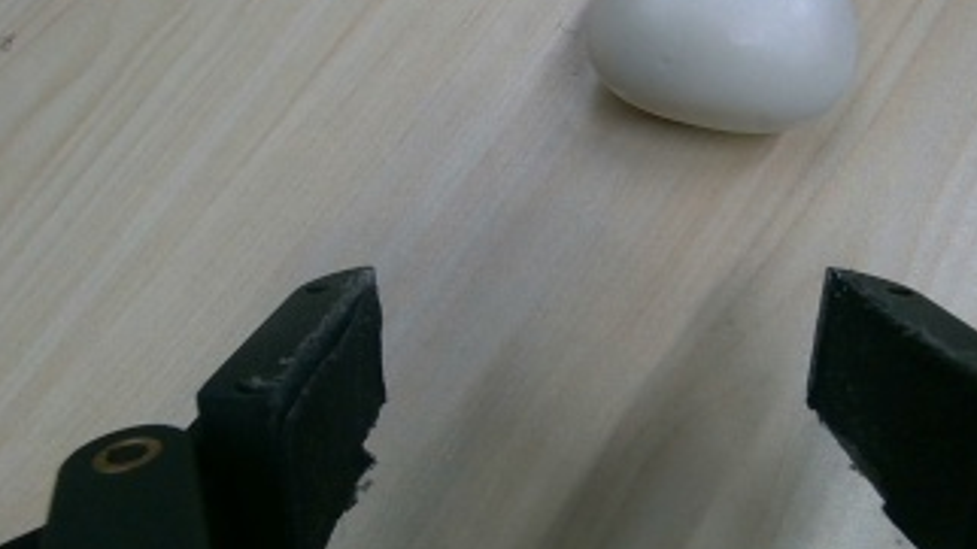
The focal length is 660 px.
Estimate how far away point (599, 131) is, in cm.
14.6
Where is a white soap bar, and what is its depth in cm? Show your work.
Location: (720, 22)
Endpoints: (590, 19), (854, 19)
Size in the image = 854 − 590 = 264 px
Physical size ≈ 4.9 cm
Distance from the camera = focal length × physical size ÷ size in the image = 660 × 4.9 ÷ 264 = 12.3 cm
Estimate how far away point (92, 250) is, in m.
0.148
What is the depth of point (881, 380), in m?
0.082
